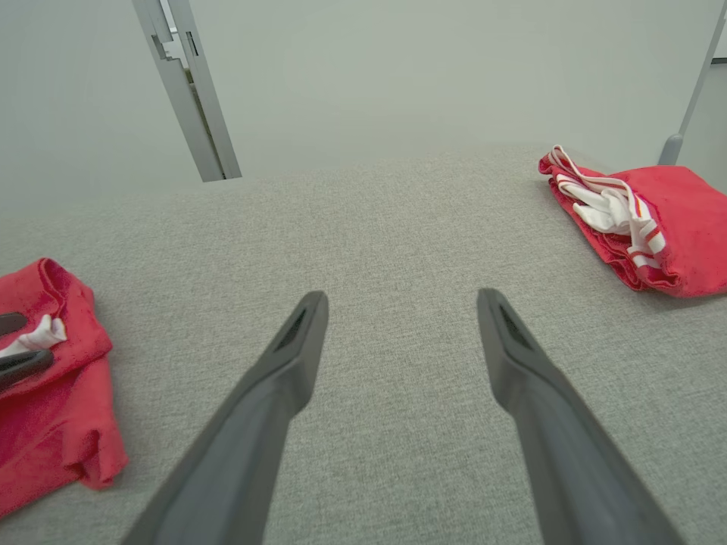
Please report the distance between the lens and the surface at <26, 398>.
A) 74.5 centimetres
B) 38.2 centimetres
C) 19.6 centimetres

C

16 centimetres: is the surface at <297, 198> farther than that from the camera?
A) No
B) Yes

B

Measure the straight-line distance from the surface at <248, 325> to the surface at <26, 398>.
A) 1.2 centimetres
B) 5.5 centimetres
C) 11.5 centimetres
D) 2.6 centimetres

C

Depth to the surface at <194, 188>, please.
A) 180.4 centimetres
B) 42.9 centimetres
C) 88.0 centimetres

B

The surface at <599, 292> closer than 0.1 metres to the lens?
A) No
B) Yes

A

